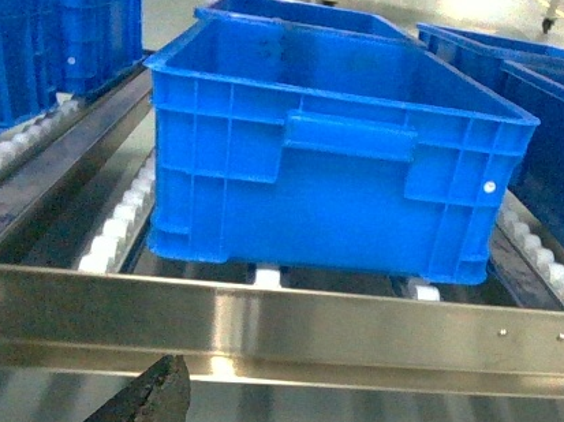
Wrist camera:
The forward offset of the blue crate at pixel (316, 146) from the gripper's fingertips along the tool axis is 13 in.
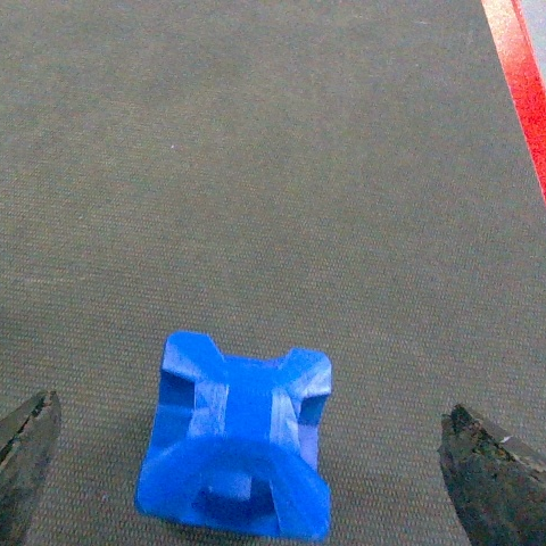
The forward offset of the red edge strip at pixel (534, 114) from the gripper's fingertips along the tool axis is 9 in.
